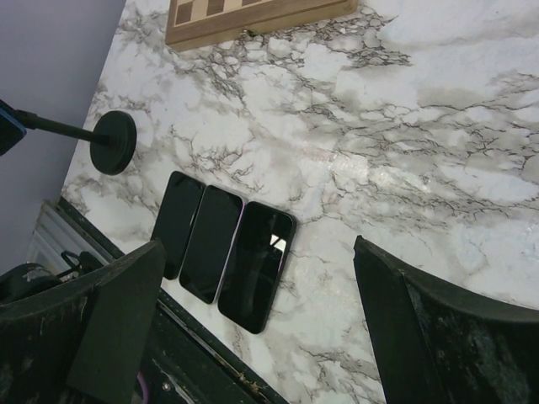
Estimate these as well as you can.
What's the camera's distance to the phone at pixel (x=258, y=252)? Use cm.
38.7
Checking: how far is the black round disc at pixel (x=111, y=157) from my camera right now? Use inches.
21.7
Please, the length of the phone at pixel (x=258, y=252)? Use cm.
14.4
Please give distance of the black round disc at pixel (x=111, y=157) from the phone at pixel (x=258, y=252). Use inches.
13.0
